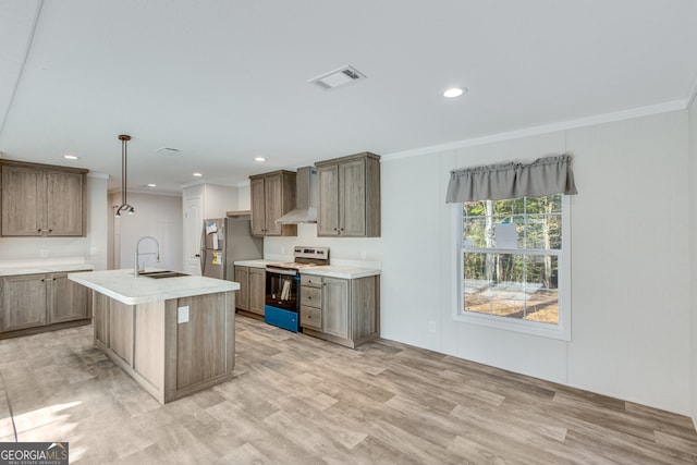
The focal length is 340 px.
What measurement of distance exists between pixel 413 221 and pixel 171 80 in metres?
2.88

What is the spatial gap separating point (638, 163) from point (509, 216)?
1.10 metres

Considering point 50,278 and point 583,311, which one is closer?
point 583,311

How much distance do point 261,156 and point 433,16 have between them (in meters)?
3.24

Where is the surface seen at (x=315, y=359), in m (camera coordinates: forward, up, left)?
(3.73, -1.39, 0.36)

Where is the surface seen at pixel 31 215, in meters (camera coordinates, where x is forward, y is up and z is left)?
(4.79, 0.24, 4.46)

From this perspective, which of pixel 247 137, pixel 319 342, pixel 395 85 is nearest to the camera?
pixel 395 85

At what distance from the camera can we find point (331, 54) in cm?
195

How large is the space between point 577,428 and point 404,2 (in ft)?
9.63

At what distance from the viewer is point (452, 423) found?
2500 millimetres

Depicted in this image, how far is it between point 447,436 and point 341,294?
2.07 meters

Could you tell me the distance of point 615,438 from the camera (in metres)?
2.32

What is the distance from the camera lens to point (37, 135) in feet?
11.3

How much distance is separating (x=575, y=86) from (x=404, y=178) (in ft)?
6.92

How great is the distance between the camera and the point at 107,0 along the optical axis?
1.48 metres

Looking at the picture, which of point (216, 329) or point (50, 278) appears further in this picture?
point (50, 278)

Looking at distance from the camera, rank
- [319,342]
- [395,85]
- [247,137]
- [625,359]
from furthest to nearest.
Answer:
[319,342]
[247,137]
[625,359]
[395,85]

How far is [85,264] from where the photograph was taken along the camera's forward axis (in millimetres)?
5133

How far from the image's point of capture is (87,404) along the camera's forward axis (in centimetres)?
271

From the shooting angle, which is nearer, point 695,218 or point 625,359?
point 695,218

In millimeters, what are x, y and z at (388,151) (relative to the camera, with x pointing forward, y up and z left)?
(4250, 1005, -496)

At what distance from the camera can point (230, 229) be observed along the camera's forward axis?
583 cm

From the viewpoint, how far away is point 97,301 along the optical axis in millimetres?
4098
